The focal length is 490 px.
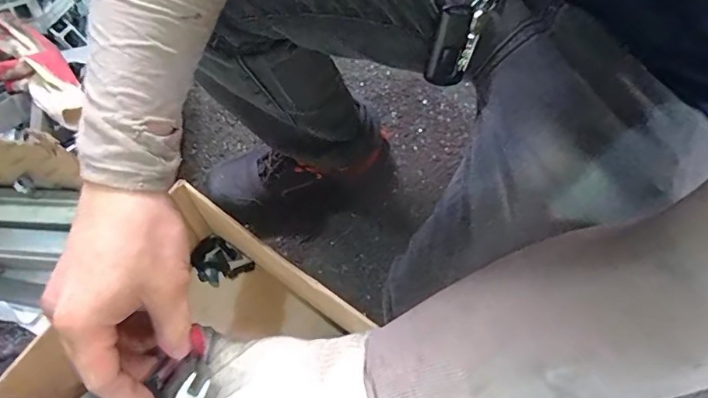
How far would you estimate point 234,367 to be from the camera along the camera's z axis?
1.129 ft

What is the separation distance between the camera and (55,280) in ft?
0.864

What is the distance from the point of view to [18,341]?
0.642 m

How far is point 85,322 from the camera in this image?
24.9 cm

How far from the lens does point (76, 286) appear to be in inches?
10.03

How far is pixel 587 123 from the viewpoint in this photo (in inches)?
15.49

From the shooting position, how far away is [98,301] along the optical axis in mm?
250

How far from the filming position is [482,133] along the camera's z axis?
0.444 meters

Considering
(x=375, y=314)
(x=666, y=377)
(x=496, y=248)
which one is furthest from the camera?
(x=375, y=314)

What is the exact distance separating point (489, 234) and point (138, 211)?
0.253 m

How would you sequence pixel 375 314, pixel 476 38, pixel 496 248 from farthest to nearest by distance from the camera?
1. pixel 375 314
2. pixel 476 38
3. pixel 496 248

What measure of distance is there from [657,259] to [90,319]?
0.984 feet

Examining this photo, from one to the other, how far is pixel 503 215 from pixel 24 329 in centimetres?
66.7

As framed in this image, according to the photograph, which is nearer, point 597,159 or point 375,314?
point 597,159

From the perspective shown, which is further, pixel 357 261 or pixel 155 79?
pixel 357 261

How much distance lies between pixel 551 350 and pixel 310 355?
5.74 inches

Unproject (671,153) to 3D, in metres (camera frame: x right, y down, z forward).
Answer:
(0.227, -0.034, 0.385)

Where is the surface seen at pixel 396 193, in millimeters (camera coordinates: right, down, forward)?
(63, -9, 778)

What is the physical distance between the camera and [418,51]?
1.464ft

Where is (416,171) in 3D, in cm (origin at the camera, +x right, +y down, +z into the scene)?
(9.7, -4.6, 80.2)

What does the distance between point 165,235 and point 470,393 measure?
19.7 cm

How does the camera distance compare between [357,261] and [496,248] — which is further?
[357,261]

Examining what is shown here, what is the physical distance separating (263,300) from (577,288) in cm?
47.6
